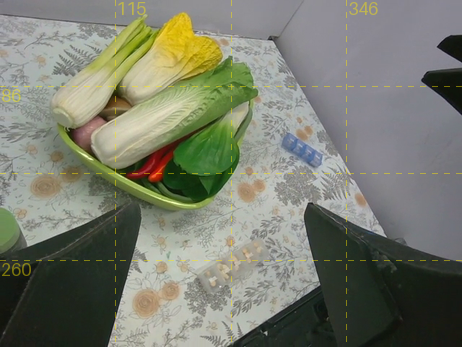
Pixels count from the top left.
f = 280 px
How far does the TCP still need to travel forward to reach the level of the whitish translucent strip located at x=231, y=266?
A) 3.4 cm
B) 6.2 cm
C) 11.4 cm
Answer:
C
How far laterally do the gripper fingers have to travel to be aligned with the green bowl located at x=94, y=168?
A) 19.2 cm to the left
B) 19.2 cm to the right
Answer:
A
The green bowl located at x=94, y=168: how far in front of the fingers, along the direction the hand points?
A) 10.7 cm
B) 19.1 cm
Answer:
B
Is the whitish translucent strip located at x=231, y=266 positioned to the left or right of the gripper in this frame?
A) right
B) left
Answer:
A
